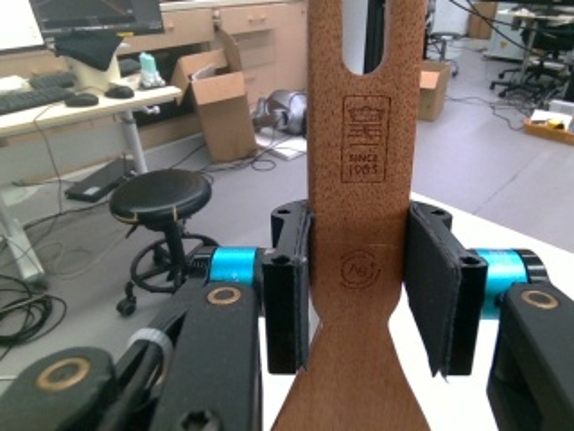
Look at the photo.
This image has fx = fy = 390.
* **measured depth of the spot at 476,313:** 70mm
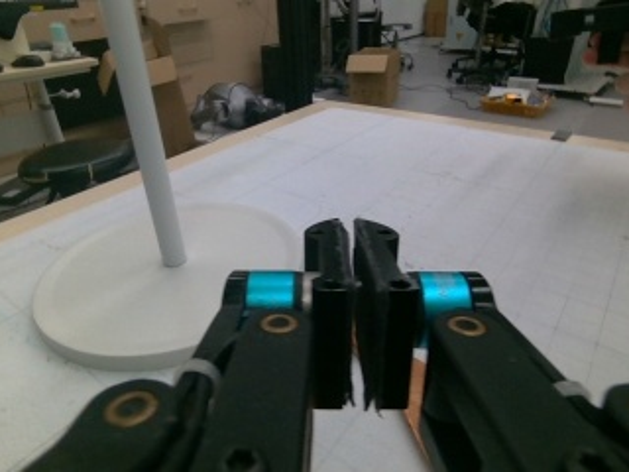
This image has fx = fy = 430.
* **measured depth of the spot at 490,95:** 3027mm
